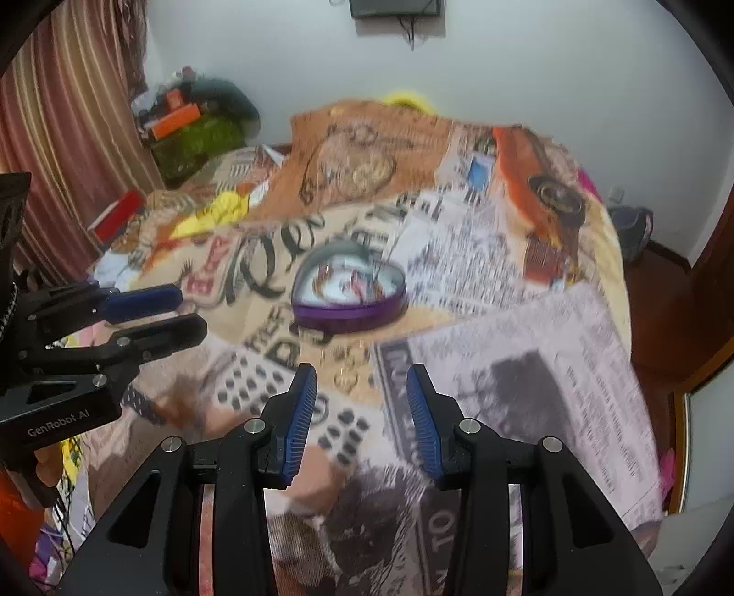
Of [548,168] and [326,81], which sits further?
[326,81]

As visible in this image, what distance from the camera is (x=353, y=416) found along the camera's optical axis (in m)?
0.192

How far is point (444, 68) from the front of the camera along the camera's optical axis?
91.2 centimetres

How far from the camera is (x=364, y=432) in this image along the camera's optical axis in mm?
182

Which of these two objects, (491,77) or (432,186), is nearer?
(432,186)

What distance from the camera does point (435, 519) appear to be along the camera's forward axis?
121 mm

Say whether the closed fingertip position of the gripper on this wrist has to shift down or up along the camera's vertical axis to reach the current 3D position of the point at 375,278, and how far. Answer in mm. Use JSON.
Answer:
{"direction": "up", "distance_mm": 59}

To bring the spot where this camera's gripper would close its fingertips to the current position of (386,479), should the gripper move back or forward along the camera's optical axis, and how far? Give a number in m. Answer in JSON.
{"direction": "forward", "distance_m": 0.022}

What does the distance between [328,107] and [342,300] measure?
0.614 m

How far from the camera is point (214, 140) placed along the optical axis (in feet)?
4.202

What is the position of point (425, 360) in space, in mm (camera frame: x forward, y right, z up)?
(218, 54, -46)

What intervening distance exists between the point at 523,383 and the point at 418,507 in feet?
0.416

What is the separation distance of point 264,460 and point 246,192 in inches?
37.26

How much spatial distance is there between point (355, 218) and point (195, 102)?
57.92 inches

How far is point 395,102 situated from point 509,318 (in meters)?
1.344

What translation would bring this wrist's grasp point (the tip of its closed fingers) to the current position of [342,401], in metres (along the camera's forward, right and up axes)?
(0.071, -0.012, -0.036)

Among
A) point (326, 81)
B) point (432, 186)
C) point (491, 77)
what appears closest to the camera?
point (432, 186)

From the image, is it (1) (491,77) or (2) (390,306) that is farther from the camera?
(1) (491,77)

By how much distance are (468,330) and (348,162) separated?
0.469 meters

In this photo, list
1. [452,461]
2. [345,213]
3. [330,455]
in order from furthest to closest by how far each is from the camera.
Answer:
[345,213]
[330,455]
[452,461]

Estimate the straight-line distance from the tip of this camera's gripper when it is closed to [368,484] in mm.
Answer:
79

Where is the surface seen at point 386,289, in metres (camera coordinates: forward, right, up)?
(0.245, 0.025, 0.012)

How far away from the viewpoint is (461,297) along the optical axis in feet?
0.852

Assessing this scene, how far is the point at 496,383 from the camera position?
194 mm

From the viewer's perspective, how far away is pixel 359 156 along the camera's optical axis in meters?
0.553

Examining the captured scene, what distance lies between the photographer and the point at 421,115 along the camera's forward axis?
653mm

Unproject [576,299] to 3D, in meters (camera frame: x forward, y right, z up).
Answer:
(0.238, 0.235, 0.004)
